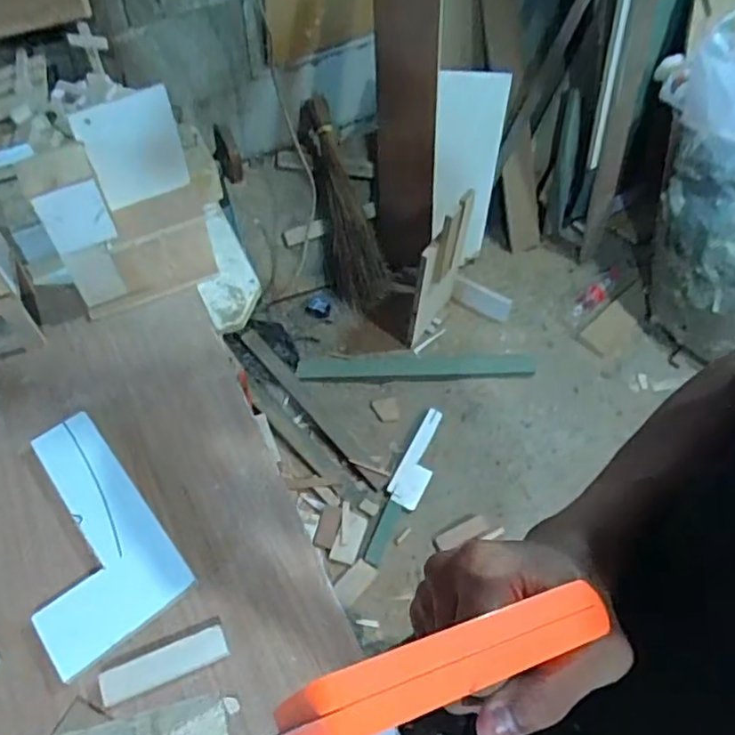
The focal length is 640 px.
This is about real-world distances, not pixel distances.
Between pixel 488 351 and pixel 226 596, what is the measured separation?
1252mm

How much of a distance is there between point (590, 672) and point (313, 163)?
1.679 metres

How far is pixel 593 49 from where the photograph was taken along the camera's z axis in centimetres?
184.0

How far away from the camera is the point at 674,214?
1709 millimetres

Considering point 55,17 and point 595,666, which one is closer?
point 595,666

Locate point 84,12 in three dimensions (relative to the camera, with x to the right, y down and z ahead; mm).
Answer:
(-466, -569, 1072)

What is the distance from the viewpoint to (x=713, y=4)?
1777 mm

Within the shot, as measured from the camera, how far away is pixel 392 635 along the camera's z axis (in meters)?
1.369

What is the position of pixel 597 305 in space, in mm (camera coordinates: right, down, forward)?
(636, -158, 1863)

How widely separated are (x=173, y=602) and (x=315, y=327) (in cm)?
120.6

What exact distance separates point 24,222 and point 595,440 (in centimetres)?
132.9

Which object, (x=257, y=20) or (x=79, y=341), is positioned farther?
(x=257, y=20)

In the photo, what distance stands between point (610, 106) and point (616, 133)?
0.084m

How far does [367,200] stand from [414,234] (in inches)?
6.57

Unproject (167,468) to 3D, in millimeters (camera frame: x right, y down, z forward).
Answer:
(-252, 130, 771)

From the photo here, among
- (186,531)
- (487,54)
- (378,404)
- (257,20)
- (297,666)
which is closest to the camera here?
(297,666)

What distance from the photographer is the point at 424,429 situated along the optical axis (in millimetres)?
1648

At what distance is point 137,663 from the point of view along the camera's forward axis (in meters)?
0.633

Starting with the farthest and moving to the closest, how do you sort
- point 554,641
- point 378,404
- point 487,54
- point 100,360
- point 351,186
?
point 487,54 → point 351,186 → point 378,404 → point 100,360 → point 554,641

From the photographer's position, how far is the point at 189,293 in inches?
36.57

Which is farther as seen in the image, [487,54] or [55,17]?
[487,54]

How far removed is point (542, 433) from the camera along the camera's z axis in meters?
1.670

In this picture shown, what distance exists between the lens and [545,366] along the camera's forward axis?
1.783 metres
